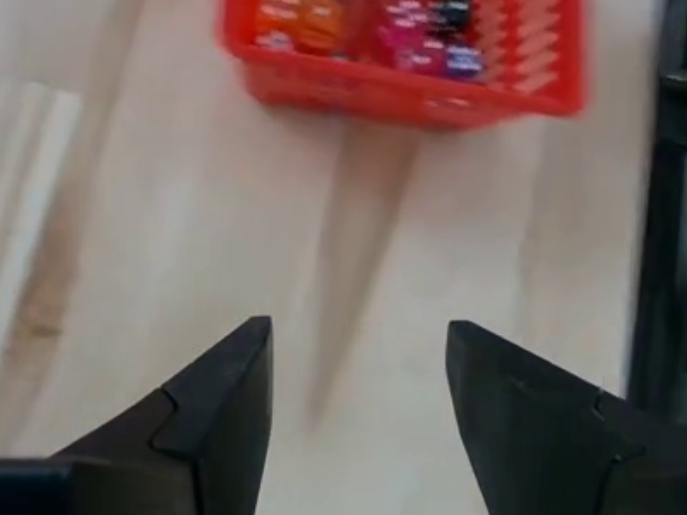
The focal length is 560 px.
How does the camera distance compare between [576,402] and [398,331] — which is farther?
[398,331]

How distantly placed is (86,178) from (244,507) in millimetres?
146

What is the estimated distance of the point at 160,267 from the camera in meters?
0.191

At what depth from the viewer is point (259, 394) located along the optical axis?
0.090 m

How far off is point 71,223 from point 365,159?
0.110 metres

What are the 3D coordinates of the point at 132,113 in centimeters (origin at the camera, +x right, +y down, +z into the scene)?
(-7.6, -5.2, 19.5)

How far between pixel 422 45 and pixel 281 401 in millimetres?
144

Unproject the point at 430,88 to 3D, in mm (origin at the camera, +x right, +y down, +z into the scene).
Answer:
(25, -50, 163)

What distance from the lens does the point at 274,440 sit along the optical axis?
0.637ft

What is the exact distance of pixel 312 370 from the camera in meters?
0.201

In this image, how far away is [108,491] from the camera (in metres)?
0.040

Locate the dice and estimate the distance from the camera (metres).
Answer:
(415,24), 0.217 metres

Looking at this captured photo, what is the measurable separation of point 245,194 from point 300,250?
0.029m

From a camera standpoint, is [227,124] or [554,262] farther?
[554,262]

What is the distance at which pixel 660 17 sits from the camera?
0.264 metres

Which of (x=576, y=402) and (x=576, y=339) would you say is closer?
(x=576, y=402)

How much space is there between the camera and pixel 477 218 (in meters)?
0.225

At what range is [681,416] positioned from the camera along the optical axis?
0.776ft
